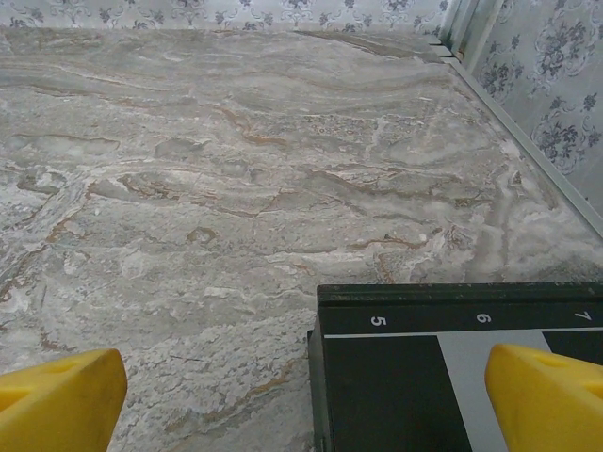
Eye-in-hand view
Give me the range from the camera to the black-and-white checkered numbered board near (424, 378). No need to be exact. The estimated depth of the black-and-white checkered numbered board near (424, 378) from the camera is 12 cm.
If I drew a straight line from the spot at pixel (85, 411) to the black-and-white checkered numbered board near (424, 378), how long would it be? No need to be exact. The estimated distance from the black-and-white checkered numbered board near (424, 378) to the spot at pixel (85, 411) is 10 cm.
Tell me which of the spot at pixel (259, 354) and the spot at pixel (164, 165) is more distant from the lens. Between the spot at pixel (259, 354) and the spot at pixel (164, 165), the more distant from the lens is the spot at pixel (164, 165).
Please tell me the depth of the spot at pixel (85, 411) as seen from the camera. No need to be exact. The camera sees the spot at pixel (85, 411) at a depth of 8 cm.
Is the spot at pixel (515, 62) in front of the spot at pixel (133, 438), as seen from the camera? no
